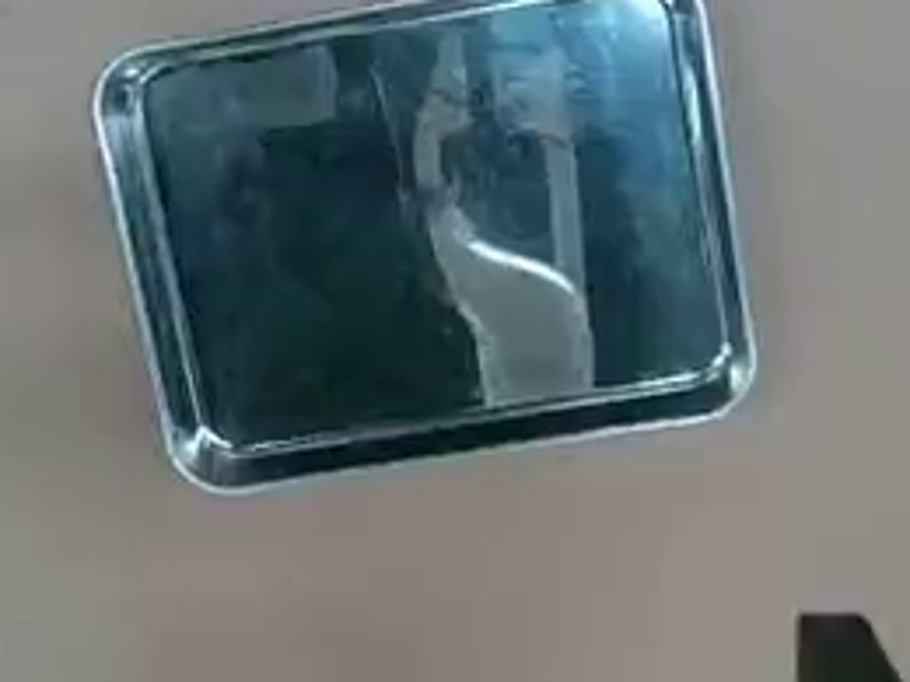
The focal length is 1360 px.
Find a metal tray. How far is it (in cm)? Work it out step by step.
Pixel: (428, 225)
Edges: (133, 279), (727, 180)
Size in pixels = sqrt((727 - 133)^2 + (279 - 180)^2) = 602 px
Physical size: about 26.6 cm
Distance from the camera = focal length * physical size / size in pixels = 1360 * 26.6 / 602 = 60.1 cm
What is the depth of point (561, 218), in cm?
59.6
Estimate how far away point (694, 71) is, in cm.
58.4
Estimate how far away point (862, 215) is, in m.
0.597
